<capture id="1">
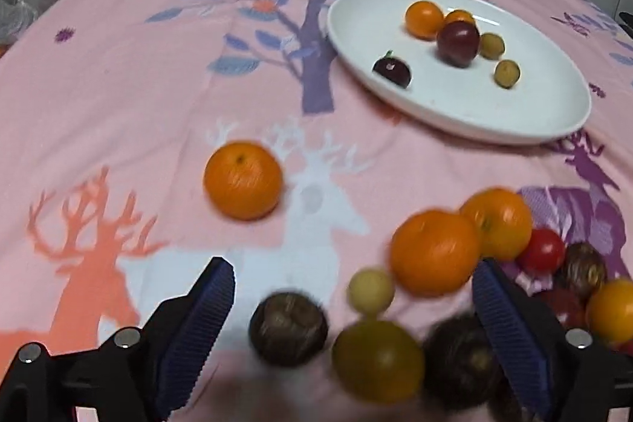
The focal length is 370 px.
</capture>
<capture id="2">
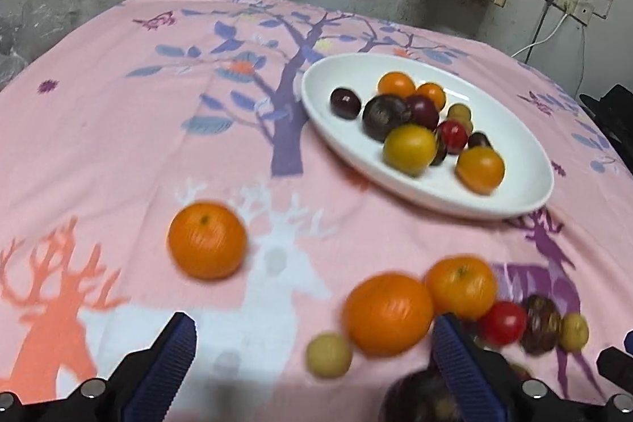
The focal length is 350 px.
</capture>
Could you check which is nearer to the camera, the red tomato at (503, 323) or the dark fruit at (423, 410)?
the dark fruit
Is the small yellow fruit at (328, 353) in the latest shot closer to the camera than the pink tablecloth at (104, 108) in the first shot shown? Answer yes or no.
yes
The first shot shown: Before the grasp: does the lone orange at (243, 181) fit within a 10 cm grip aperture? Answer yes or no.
yes
